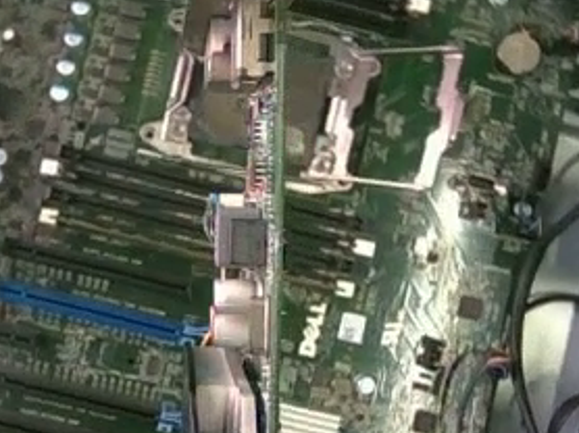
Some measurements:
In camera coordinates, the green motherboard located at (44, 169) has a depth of 36.1cm.
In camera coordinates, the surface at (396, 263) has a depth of 39.8cm.
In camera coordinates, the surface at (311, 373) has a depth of 39.3cm.
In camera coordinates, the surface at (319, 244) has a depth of 39.2cm.
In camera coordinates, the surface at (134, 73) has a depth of 38.5cm.
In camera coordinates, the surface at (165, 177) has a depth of 38.4cm.
